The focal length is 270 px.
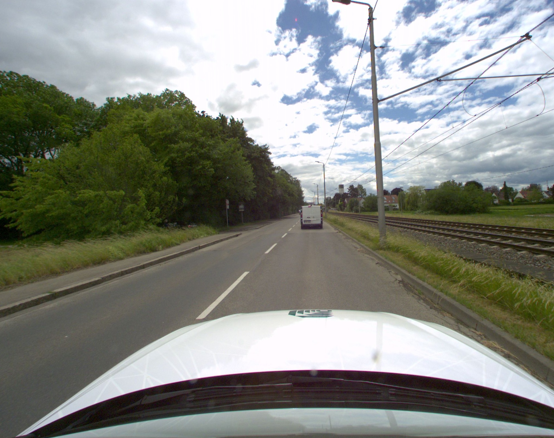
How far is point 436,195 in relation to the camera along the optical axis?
199 feet

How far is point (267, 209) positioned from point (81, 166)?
113 feet

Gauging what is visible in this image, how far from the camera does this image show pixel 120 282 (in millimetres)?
7320

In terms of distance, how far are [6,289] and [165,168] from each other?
16.4 m

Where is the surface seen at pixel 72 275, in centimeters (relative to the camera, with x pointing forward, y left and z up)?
(812, 558, -152)

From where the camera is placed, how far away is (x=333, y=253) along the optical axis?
937 cm

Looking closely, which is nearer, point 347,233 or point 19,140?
point 347,233

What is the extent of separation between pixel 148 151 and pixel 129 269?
14276 millimetres

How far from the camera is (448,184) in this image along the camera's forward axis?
64.6 meters

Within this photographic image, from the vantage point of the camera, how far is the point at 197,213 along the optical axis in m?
29.1

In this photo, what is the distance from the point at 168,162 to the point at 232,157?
5954 mm

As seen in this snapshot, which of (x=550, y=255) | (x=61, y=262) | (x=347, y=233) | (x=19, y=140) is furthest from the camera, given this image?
(x=19, y=140)

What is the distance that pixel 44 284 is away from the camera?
23.4 feet

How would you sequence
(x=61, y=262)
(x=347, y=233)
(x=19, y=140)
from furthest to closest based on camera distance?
(x=19, y=140) > (x=347, y=233) > (x=61, y=262)

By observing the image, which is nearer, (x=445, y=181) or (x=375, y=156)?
(x=375, y=156)

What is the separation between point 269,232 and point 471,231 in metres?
13.6

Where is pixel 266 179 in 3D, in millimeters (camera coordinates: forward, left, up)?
(39375, 1394, 5698)

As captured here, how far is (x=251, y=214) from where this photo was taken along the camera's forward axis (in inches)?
1723

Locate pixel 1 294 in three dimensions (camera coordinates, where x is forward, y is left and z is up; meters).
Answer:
(6.46, 5.82, -1.57)

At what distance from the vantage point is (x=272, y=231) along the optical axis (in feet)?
72.2

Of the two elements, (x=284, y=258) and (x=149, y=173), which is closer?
(x=284, y=258)

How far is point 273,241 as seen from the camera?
13.8m

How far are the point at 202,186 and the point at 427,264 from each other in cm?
2449
